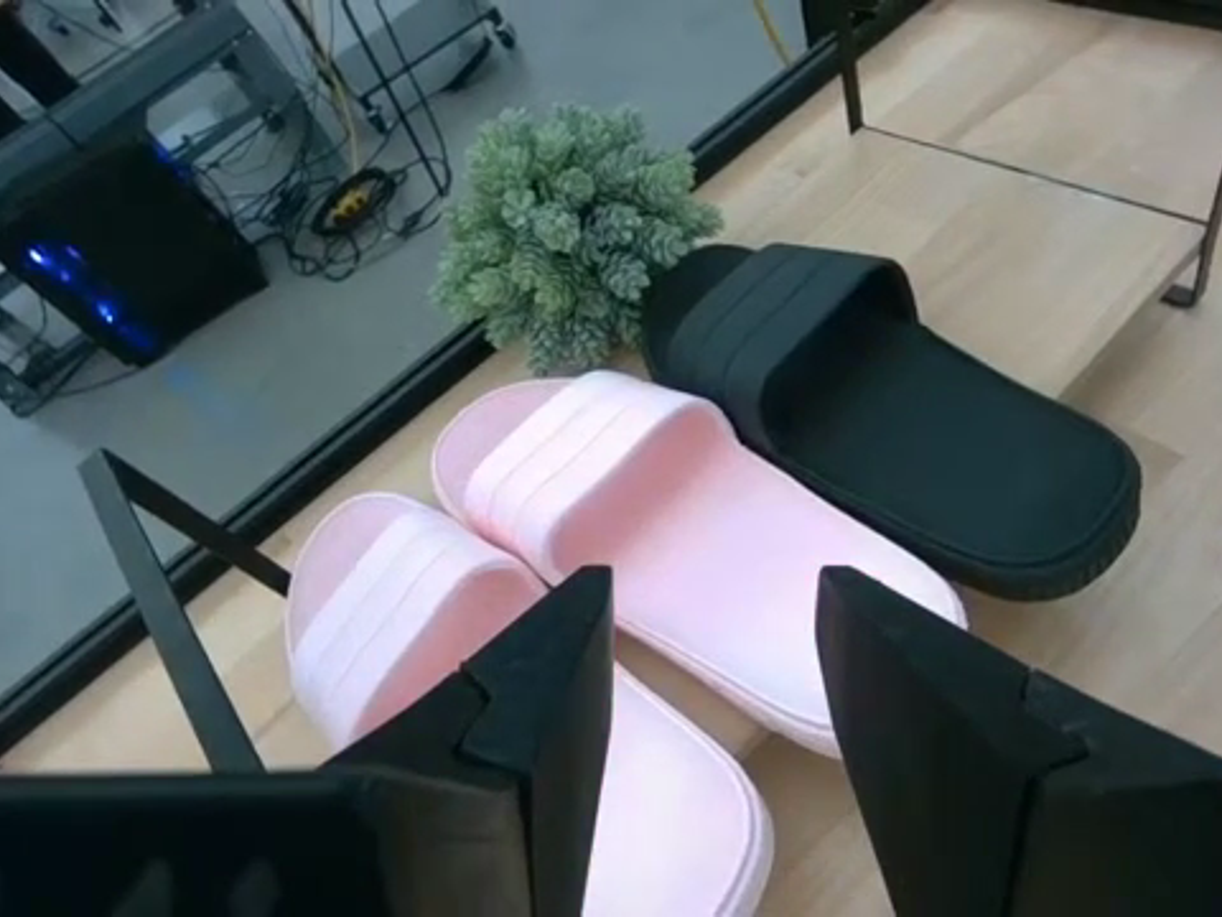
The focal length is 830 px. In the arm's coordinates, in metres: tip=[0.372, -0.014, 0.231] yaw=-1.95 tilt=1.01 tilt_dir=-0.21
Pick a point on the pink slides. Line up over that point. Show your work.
Pink slides: at (681, 556)
Spot straight below the gripper: (852, 898)
Gap right in the image ≈ -0.045 m
Gap up in the image ≈ 0.113 m
Image right, in the arm's axes = (cos(yaw), sin(yaw)) = (cos(-1.95), sin(-1.95)) = (-0.370, -0.929)
Image up, in the arm's axes = (-sin(yaw), cos(yaw)) = (0.929, -0.370)
Move = gap right × image right + gap up × image up = -0.045 × (-0.370, -0.929) + 0.113 × (0.929, -0.370) = (0.122, 0.000) m
Goal = tip + move = (0.372, -0.014) + (0.122, 0.000) = (0.494, -0.014) m
Length of the move = √(0.122² + 0.000²) = 0.122 m
Lined up already (within 0.02 m)? 0.122 ≥ 0.02, so no
